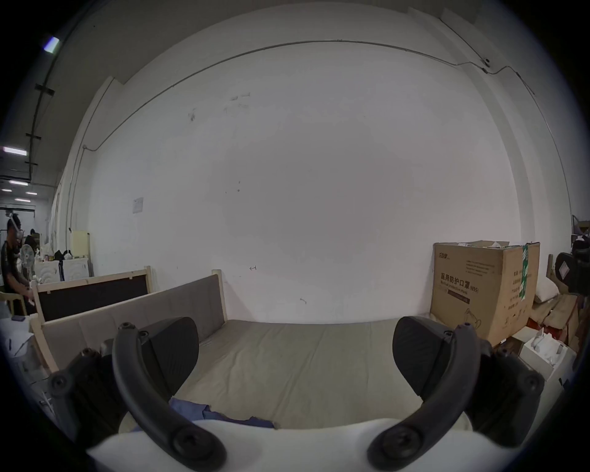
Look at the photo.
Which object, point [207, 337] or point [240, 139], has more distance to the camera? point [240, 139]
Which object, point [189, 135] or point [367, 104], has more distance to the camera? point [189, 135]
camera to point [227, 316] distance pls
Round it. approx. 117 cm
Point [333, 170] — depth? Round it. approx. 106 cm
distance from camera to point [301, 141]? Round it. approx. 110 cm
